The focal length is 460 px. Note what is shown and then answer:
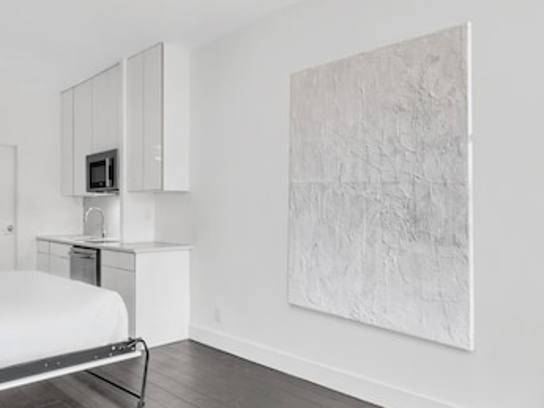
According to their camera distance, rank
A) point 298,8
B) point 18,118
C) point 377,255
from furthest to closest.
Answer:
point 18,118
point 298,8
point 377,255

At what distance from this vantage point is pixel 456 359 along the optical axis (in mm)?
2664

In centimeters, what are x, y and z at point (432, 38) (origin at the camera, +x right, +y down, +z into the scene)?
(89, -93, 277)

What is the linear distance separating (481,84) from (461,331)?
4.34 ft

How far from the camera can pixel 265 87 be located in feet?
12.2

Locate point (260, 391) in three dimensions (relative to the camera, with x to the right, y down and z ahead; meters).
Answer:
(-0.09, 1.25, 3.08)

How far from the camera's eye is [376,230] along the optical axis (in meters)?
2.96

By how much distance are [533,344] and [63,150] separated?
524 centimetres

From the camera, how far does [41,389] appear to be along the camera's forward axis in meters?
2.87

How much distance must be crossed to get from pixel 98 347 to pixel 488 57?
261 centimetres

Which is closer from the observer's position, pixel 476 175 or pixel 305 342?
pixel 476 175

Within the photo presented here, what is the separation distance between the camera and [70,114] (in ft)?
18.1

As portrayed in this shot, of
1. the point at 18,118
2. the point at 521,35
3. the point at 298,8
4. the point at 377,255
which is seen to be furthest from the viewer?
the point at 18,118

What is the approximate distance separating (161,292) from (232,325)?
72cm

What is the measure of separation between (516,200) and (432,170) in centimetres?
43

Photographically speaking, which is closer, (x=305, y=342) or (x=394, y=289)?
(x=394, y=289)

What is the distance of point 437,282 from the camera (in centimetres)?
270

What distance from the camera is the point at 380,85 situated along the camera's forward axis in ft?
9.72

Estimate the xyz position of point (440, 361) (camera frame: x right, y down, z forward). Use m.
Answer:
(0.93, 0.89, 2.72)

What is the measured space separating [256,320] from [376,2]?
7.99 feet

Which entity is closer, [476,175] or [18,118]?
[476,175]

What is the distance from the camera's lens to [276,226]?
3579mm

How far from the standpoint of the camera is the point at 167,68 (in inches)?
166
